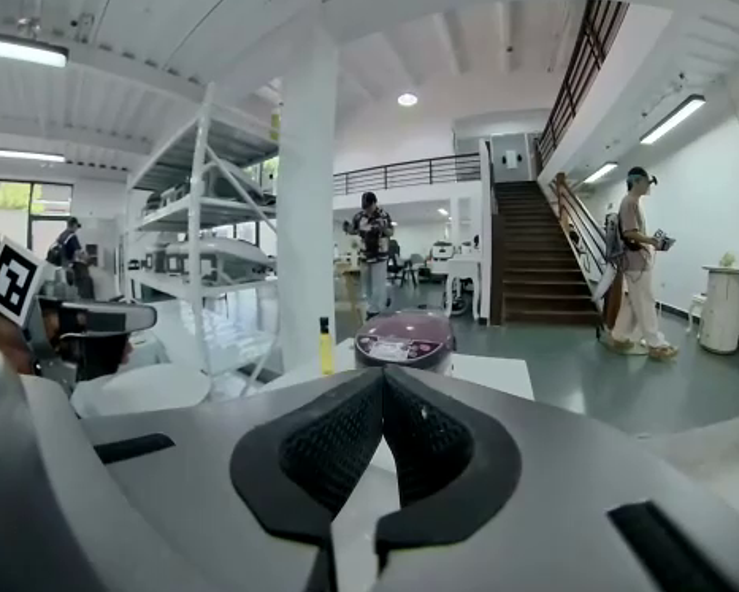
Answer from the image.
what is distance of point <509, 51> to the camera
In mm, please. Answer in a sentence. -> The distance from the camera to point <509, 51> is 3436 mm.
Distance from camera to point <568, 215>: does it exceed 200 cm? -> yes
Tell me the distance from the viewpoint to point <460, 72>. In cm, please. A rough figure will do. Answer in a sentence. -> The depth of point <460, 72> is 502 cm.
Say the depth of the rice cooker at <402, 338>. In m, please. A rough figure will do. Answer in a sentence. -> In this image, the depth of the rice cooker at <402, 338> is roughly 0.58 m.
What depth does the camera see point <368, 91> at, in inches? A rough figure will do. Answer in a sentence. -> From the lens, point <368, 91> is about 234 in away.
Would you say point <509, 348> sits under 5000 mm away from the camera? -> yes
